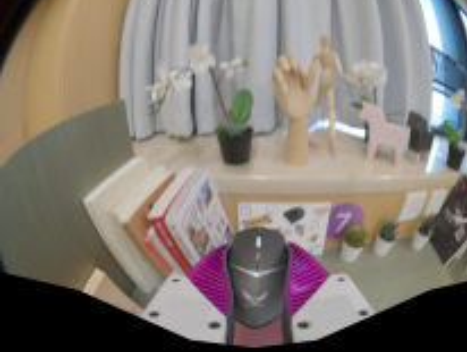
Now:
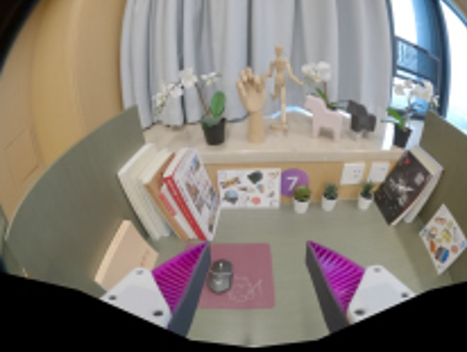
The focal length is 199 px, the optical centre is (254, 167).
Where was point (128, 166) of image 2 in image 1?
[100, 190]
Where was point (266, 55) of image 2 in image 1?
[301, 53]
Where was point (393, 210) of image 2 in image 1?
[449, 246]
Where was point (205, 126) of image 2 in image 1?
[223, 135]
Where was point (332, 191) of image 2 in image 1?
[390, 231]
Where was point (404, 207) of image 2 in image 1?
[461, 242]
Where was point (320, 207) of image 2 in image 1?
[372, 252]
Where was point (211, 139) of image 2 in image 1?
[232, 156]
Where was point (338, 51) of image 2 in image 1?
[382, 55]
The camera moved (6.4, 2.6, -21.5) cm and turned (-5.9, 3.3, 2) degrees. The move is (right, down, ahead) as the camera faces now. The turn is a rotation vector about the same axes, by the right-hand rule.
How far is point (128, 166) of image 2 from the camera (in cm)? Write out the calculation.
In image 1: (100, 190)
Lens distortion: too large to triangulate
Depth by eye ≈ 47.3 cm
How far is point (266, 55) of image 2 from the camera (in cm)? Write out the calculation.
In image 1: (301, 53)
Lens distortion: too large to triangulate
Depth by eye ≈ 79.3 cm
